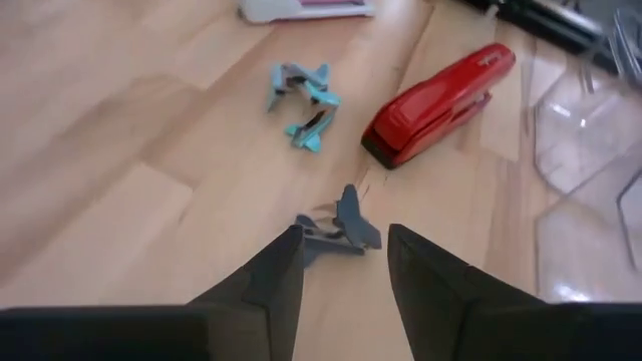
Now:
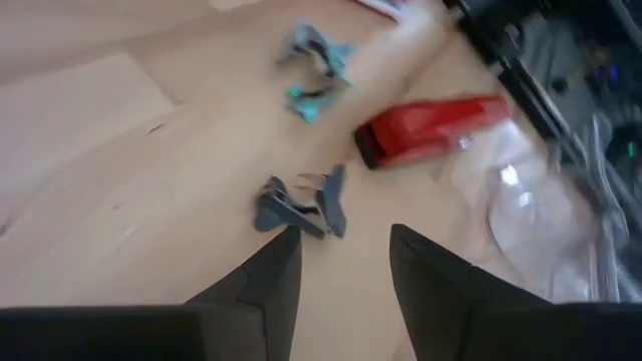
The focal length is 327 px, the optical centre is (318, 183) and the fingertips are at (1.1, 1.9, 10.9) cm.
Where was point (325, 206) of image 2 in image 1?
[345, 228]
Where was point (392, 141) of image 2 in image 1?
[398, 136]
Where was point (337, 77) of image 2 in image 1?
[320, 103]
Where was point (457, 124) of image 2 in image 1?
[463, 89]
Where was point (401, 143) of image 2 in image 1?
[407, 135]
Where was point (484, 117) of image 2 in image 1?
[490, 69]
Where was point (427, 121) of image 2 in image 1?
[428, 101]
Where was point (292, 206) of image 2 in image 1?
[323, 235]
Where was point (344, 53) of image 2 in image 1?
[324, 75]
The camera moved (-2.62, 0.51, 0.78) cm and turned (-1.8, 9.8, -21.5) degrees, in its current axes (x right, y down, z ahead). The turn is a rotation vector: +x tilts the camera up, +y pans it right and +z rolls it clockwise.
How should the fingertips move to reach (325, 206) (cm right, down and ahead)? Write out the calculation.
Same point in image 1: (345, 228)
Lens distortion: small
With the camera's turn undone = (345, 228) rotated by (1.8, -9.8, 21.5) degrees = (274, 214)
Shift in x = 274 − 325 = -51 px
Pixels from centre = 274 − 318 = -44 px
Depth = (focal length × move right − pixels from centre × move ahead) / shift = (327 × (-2.62) − (-44) × 0.78) / (-51) = (-856.74 − (-34.32)) / (-51) = -822.42 / (-51) = 16.1 cm
Right of the camera = (x − centre x) × depth / focal length = (325 − 318) × 16.1 / 327 = 0.3 cm
Down from the camera = (y − centre y) × depth / focal length = (206 − 183) × 16.1 / 327 = 1.1 cm
From the fingertips = (right, down, depth) − fingertips = (0.3, 1.1, 16.1) − (1.1, 1.9, 10.9) = (-0.8, -0.8, 5.2) cm
Is that point where the fingertips would close? no
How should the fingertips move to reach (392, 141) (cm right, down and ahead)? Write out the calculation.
Same point in image 1: (398, 136)
Lens distortion: small
With the camera's turn undone = (398, 136) rotated by (1.8, -9.8, 21.5) degrees = (355, 149)
Shift in x = 355 − 392 = -37 px
Pixels from centre = 355 − 318 = 37 px
Depth = (focal length × move right − pixels from centre × move ahead) / shift = (327 × (-2.62) − 37 × 0.78) / (-37) = (-856.74 − 28.86) / (-37) = -885.6 / (-37) = 23.9 cm
Right of the camera = (x − centre x) × depth / focal length = (392 − 318) × 23.9 / 327 = 5.4 cm
Down from the camera = (y − centre y) × depth / focal length = (141 − 183) × 23.9 / 327 = -3.1 cm
From the fingertips = (right, down, depth) − fingertips = (5.4, -3.1, 23.9) − (1.1, 1.9, 10.9) = (4.3, -5.0, 13.0) cm
Is that point where the fingertips would close? no
